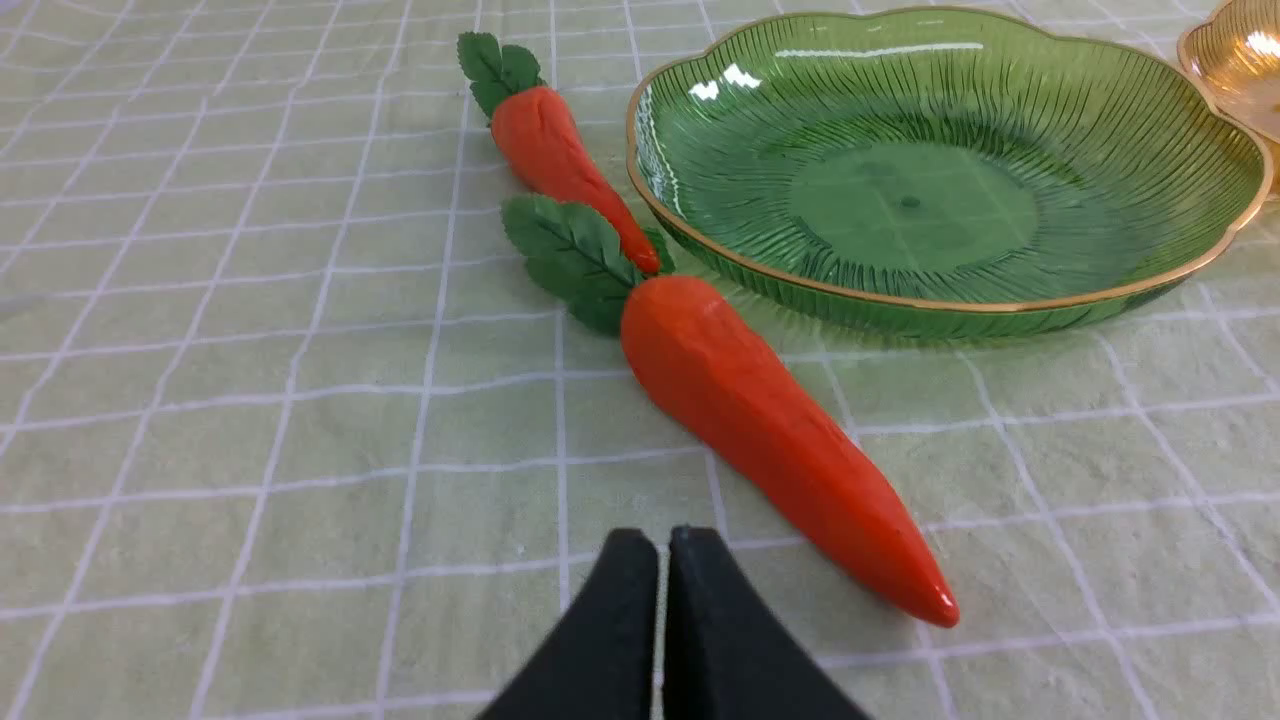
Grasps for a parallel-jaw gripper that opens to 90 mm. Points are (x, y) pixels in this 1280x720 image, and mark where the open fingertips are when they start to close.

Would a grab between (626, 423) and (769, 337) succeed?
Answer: No

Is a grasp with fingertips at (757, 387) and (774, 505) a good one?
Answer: No

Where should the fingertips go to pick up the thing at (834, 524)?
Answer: [[688, 476], [839, 413]]

